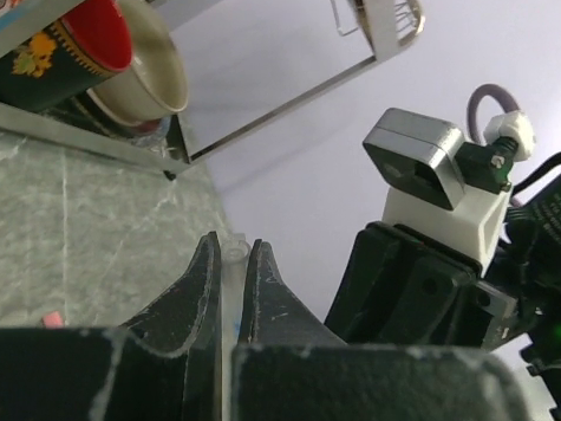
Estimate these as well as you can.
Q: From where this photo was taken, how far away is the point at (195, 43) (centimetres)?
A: 92.5 cm.
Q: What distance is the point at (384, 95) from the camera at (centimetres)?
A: The camera is 82.6 cm from the point at (384, 95).
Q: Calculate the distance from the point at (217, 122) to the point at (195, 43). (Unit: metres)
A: 0.175 m
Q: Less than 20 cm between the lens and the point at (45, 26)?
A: no
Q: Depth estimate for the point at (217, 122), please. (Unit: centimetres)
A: That's 90.5 cm.
